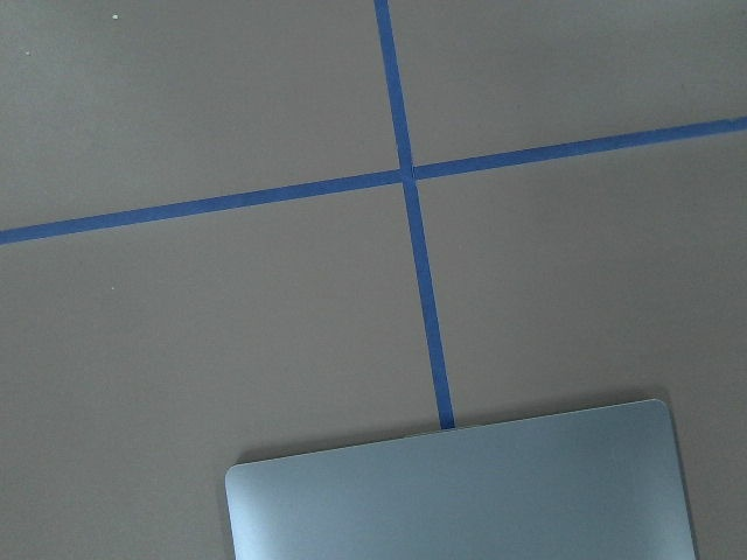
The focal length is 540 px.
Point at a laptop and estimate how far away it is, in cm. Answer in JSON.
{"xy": [581, 484], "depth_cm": 37.0}
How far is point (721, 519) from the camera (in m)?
0.371
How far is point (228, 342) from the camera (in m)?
0.386
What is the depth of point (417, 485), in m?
0.372
